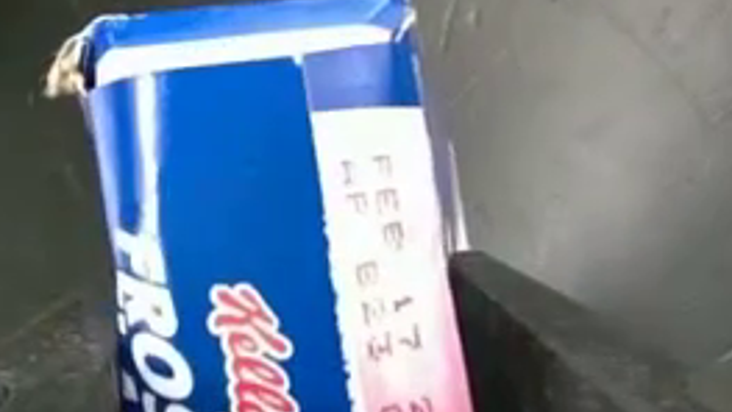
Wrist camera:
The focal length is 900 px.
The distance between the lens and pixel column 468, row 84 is 8 in.
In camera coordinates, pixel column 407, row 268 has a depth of 3 in.
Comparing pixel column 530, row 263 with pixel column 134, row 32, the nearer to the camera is pixel column 134, row 32.
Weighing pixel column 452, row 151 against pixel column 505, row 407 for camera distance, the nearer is pixel column 505, row 407.
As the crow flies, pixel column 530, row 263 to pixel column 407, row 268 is 5 in.
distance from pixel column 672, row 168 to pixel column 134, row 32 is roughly 6 in
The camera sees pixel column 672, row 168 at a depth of 8 in.
